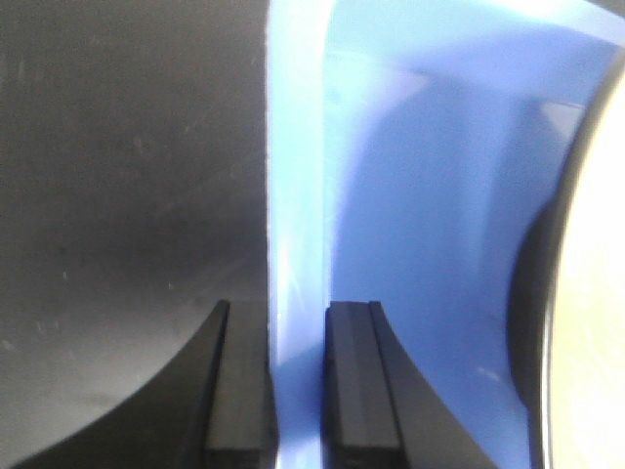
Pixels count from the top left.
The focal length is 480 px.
Q: Locate the disk with one point.
A: (591, 294)
Q: Which one is less deep in the scene, the point at (229, 209) or the point at (283, 317)?
A: The point at (283, 317), it seems.
Q: distance camera the point at (431, 210)
I need it in inches.
A: 7.2 inches or so.
